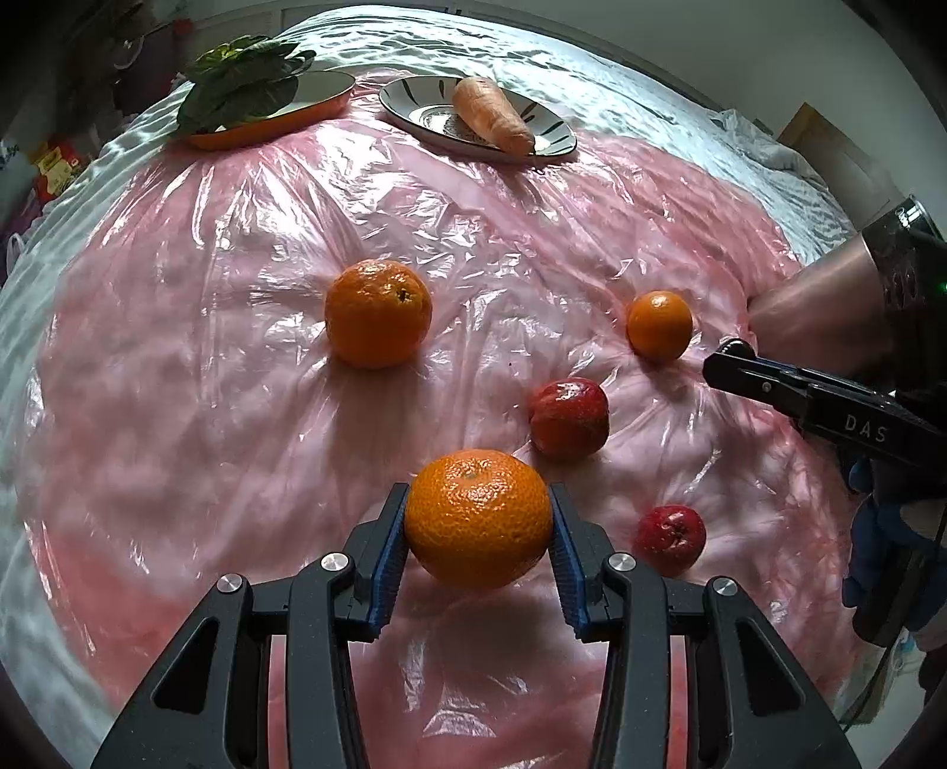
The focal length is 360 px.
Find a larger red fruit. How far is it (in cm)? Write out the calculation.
Location: (569, 417)
Endpoints: (569, 378), (569, 462)
Size in pixels = 462 - 378 = 84 px
Actual size ~ 3.4 cm
Depth = focal length * actual size / size in pixels = 360 * 3.4 / 84 = 14.6 cm
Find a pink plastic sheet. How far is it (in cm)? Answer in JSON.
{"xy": [237, 355], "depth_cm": 12.3}
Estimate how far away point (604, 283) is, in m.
0.20
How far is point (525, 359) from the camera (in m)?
0.16
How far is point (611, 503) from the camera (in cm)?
14.8
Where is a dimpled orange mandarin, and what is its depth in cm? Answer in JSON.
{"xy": [478, 518], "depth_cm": 9.0}
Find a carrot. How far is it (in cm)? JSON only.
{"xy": [493, 114], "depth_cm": 21.6}
